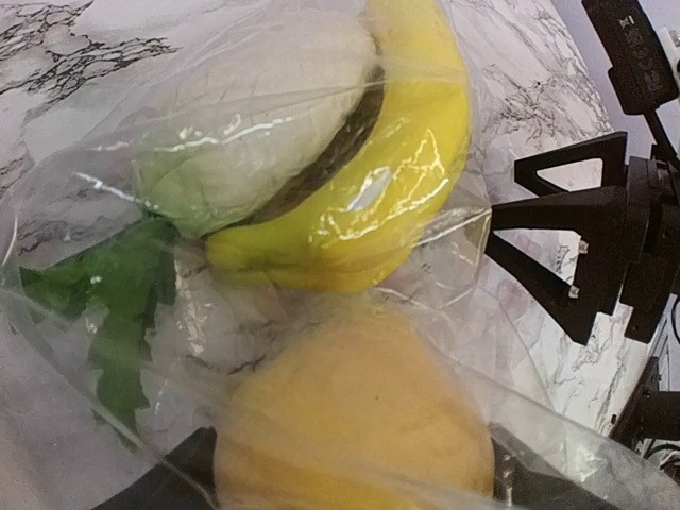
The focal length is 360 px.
How far is it from the point at (575,133) over to the point at (354,176) in centimeters? Return JSON.
Answer:
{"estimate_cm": 33.8}
What's the range from the camera to the point at (183,420) in centimeters? Return JSON.
Answer:
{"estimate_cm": 11.6}
Of the two, the point at (112,293) and the point at (611,427), which one is farther back? Return JSON.
Answer:
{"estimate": "point at (611,427)"}
Seen from the camera, which is farther off, the point at (99,191) or the point at (575,133)? Return JSON.
Answer:
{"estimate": "point at (575,133)"}
What's the 3D distance the point at (99,191) to the point at (410,179) in centimeters? Return JSON.
Answer:
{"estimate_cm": 11.3}
